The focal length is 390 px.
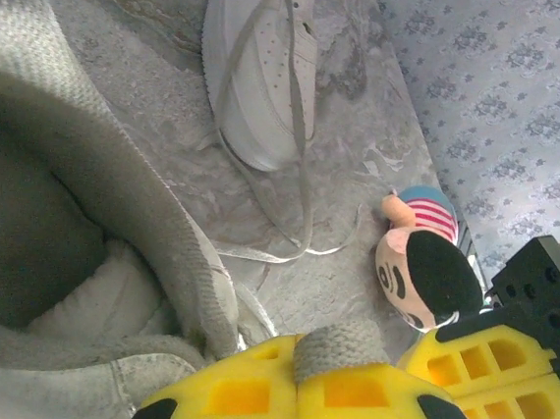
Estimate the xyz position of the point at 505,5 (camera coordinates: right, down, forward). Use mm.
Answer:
(343, -311, 576)

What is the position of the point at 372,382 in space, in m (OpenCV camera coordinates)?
(0.017, 0.031, 0.069)

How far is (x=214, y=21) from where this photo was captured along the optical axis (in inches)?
10.79

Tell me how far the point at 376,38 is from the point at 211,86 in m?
0.383

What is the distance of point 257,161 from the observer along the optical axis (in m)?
0.280

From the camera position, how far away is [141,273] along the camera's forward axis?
131 millimetres

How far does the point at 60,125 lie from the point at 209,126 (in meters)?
0.169

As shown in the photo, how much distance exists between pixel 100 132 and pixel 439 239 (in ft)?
1.140

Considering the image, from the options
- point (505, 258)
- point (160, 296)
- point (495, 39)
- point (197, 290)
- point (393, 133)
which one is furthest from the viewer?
point (505, 258)

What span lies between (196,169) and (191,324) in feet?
0.525

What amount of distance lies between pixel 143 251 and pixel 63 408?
51mm

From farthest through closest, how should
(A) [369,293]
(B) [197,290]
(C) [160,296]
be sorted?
(A) [369,293], (C) [160,296], (B) [197,290]

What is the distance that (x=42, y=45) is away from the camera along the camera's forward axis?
0.089 metres

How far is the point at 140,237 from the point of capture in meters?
0.126

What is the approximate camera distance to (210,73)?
0.895 ft

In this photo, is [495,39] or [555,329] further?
[495,39]

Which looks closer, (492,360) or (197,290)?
(197,290)

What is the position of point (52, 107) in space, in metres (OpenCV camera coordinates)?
(-0.061, -0.028, 0.104)

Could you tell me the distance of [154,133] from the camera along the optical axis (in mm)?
238

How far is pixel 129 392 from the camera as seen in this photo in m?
0.097

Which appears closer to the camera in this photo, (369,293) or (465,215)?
(369,293)

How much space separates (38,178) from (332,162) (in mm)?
295

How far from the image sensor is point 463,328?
0.485ft
